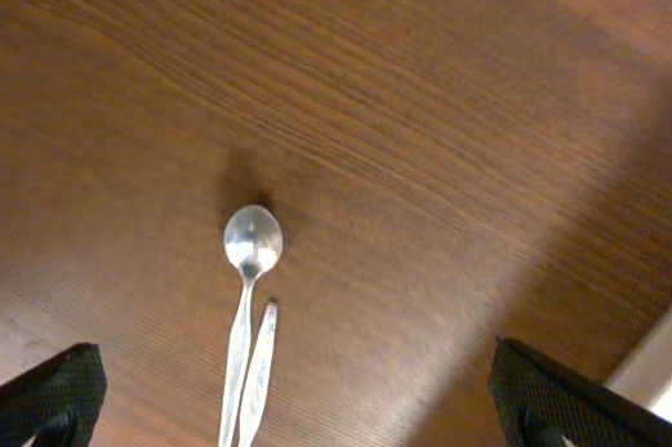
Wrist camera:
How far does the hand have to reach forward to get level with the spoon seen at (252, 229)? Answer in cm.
About 10.1cm along the axis.
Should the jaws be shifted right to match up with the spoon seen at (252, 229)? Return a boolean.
false
